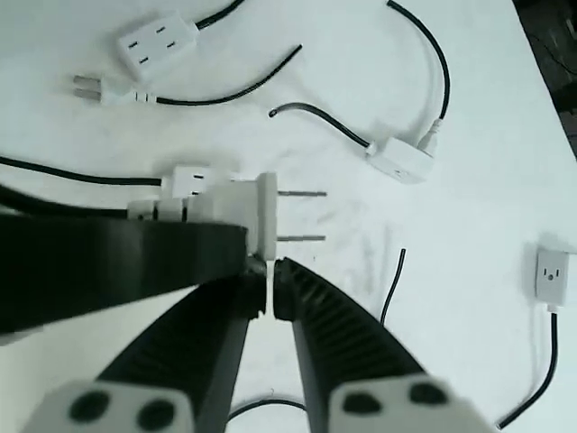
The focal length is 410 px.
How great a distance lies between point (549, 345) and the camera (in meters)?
0.382

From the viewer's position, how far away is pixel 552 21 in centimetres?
129.0

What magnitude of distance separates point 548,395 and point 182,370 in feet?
1.360

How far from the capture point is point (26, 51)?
0.897 ft

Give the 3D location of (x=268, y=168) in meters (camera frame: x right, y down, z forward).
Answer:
(-0.023, -0.038, 0.316)

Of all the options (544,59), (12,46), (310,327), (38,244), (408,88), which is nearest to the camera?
(38,244)

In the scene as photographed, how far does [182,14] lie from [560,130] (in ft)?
1.176

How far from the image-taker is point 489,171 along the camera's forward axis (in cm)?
37.2

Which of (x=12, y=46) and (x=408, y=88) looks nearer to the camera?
(x=12, y=46)

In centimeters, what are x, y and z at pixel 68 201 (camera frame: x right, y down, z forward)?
(-15.5, -1.0, 27.6)

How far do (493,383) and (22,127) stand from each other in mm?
425

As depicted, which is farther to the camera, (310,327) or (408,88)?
(408,88)

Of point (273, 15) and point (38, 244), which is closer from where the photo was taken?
point (38, 244)

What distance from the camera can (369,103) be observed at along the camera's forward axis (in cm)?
34.3

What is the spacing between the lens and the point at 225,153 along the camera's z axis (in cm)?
30.7

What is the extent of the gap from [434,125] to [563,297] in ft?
0.641

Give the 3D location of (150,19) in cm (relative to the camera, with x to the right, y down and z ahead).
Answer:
(-10.7, -14.4, 29.7)

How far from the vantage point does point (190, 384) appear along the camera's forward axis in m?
0.082

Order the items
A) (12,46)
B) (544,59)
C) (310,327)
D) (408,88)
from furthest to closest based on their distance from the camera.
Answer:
(544,59) > (408,88) > (12,46) > (310,327)

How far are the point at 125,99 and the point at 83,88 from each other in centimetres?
2.8

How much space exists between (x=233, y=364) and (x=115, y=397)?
0.034 meters

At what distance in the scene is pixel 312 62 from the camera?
0.331 m

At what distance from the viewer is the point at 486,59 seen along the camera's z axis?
1.233 ft
